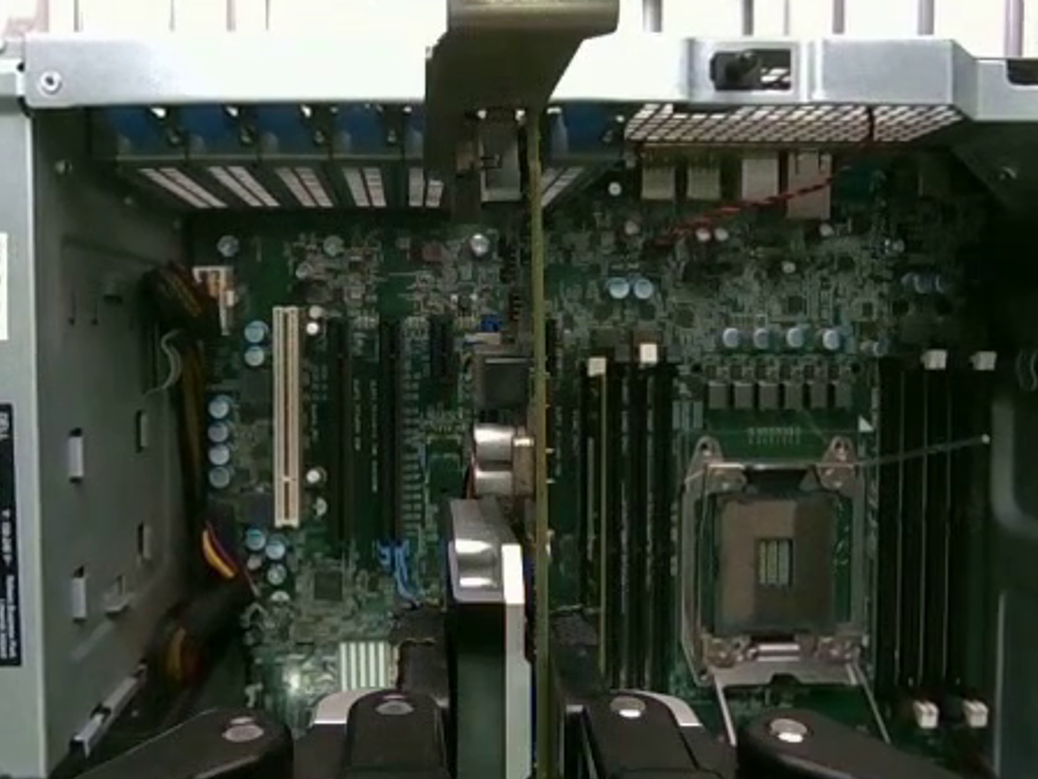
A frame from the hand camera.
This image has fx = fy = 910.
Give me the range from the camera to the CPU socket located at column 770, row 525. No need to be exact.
Looks like 15in.

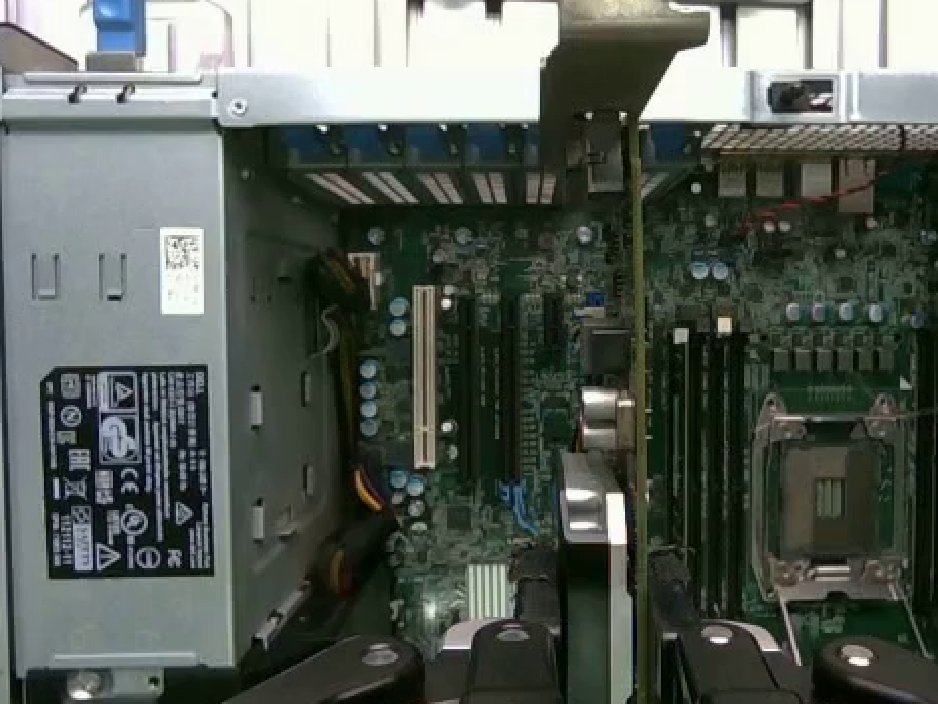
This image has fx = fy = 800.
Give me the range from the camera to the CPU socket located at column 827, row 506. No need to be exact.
Looks like 15in.

